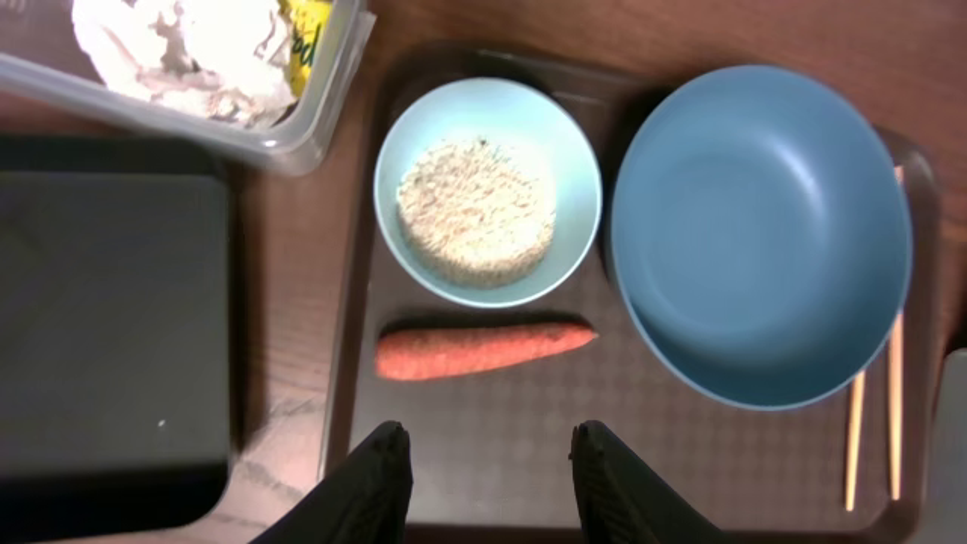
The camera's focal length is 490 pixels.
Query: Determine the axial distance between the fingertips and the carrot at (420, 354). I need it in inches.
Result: 5.8 in from the fingertips.
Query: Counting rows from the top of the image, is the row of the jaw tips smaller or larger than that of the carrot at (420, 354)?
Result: The row number is larger for the jaw tips.
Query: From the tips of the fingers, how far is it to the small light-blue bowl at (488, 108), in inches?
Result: 8.6 in.
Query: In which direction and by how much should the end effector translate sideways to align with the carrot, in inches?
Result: Best guess: 1.4 in to the left.
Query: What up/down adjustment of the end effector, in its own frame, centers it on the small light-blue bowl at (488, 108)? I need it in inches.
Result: The gripper should go 1.3 in up.
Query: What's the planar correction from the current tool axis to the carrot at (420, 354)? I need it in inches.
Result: Move the gripper 1.4 in to the left and 3.3 in down.
